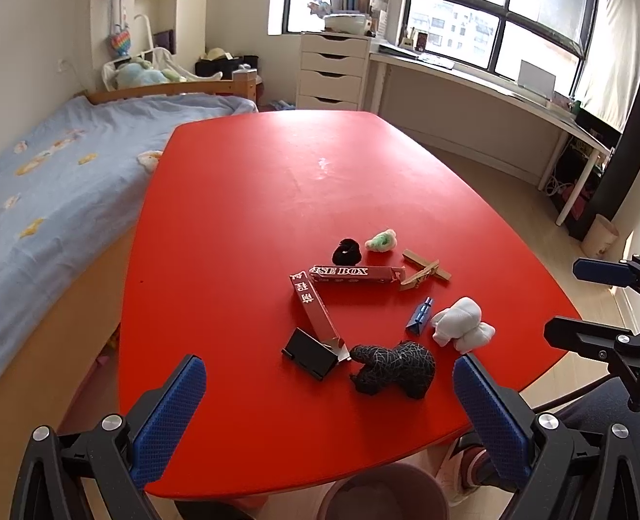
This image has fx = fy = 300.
The point at (289, 330) is how far from the camera? Use mm.
Answer:
About 246 millimeters
Which sits closer to the camera, the point at (152, 376) or the point at (473, 220), in this frame?
Answer:
The point at (152, 376)
Need depth of the point at (354, 512) from the camera. Use mm.
Answer:
About 437 millimeters
If you measured from the camera, would the point at (450, 501) or the point at (201, 468) be closer?
Answer:
The point at (201, 468)
